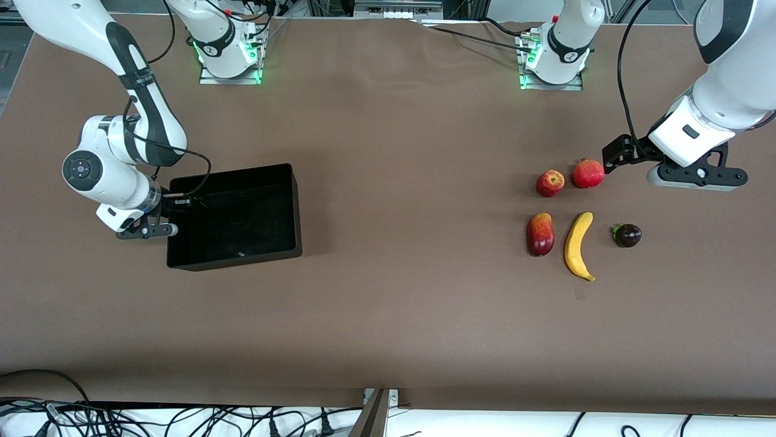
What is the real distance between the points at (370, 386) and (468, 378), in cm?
24.5
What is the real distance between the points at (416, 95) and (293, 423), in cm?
97.1
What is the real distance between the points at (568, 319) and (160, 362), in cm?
104.2
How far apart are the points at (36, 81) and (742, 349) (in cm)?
217.6
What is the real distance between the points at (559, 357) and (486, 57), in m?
0.924
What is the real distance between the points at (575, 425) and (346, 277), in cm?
66.3
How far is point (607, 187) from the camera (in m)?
1.141
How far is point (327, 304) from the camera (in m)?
1.036
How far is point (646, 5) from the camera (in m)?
2.378
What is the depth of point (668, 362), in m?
0.992
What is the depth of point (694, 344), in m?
1.006
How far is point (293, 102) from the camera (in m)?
1.233
